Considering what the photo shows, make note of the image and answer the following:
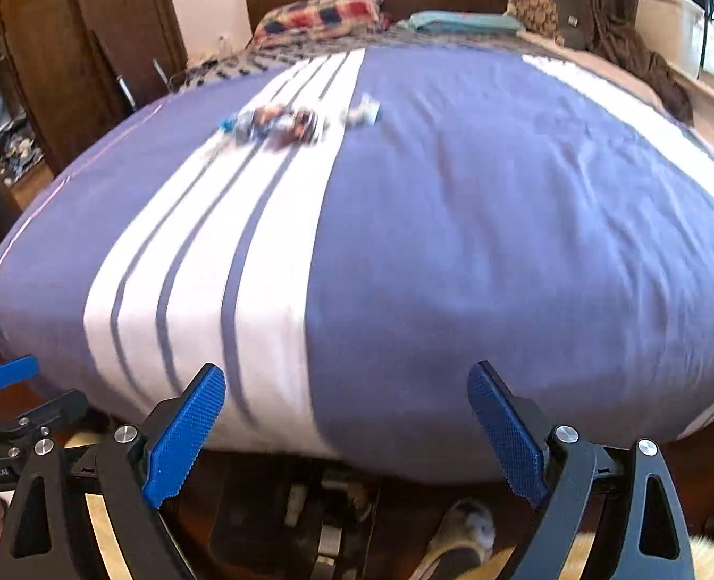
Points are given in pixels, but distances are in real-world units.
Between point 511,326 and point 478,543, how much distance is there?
0.425 metres

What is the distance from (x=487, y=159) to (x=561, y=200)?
7.2cm

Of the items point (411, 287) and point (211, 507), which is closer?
point (411, 287)

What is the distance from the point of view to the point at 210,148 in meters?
0.362

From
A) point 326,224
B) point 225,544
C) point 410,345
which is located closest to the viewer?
point 410,345

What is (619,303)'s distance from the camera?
0.483 ft

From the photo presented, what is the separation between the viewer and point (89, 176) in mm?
430

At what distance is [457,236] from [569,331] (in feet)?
0.282

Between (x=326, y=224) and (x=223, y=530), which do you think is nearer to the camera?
(x=326, y=224)

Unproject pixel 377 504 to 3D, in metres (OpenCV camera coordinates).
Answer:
(0.040, 0.373, 0.481)

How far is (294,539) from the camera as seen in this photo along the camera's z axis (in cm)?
44.7

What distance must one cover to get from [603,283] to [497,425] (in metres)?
0.133

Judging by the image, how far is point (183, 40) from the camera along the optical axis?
148.7 cm

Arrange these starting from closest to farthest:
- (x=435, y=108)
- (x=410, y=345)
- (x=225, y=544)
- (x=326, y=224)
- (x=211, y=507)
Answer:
(x=410, y=345), (x=326, y=224), (x=435, y=108), (x=225, y=544), (x=211, y=507)

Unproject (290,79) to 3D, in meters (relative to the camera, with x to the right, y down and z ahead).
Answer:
(-0.138, -0.449, 0.584)

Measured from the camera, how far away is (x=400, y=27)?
120.2cm

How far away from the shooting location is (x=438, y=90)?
399 millimetres

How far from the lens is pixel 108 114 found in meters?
1.130

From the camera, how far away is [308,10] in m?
1.112

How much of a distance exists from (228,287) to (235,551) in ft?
1.843

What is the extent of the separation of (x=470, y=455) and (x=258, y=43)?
68.13 inches

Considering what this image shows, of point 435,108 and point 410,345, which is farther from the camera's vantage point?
point 435,108

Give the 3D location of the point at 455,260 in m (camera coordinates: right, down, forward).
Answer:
(0.055, -0.016, 0.176)
